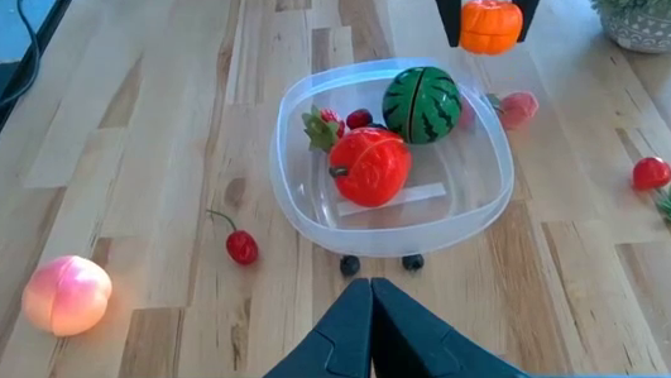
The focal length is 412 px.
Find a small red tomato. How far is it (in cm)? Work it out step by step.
Pixel: (651, 173)
Edge pixels: (653, 157), (653, 189)
Apparent span = 189 - 157 = 32 px
Real span ≈ 2.5 cm
Distance from the camera = focal length × real span / apparent span = 412 × 2.5 / 32 = 32.2 cm
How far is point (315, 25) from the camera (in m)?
0.477
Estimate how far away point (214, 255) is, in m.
0.319
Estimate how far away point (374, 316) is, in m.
0.085
